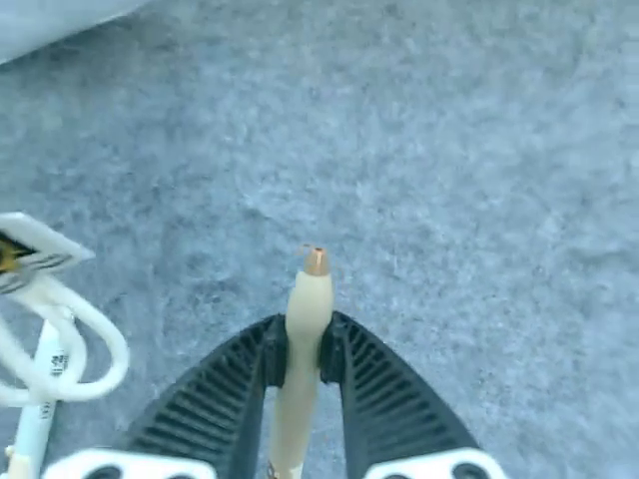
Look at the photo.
**which one is more distant the point at <50, 374> or the beige pen at <308, 300>**
That's the point at <50, 374>.

**Please report the distance between the lens and the point at <521, 99>.**
Estimated at 20 cm.

**the depth at the point at <158, 131>?**
Its depth is about 22 cm.

**does the point at <47, 132> sit further than 50 cm away from the lens**
No.

